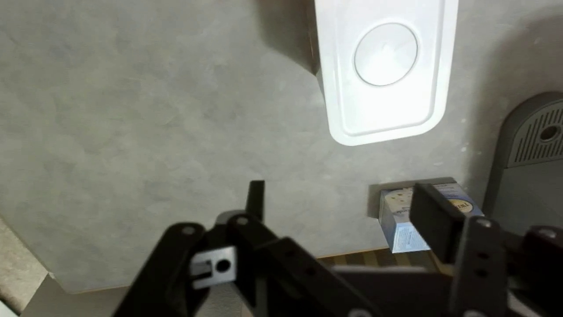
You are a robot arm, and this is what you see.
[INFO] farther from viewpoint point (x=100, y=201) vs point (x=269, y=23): Point (x=100, y=201)
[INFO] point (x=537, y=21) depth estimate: 0.409m
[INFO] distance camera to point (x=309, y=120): 0.477m
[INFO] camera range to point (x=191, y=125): 0.474m
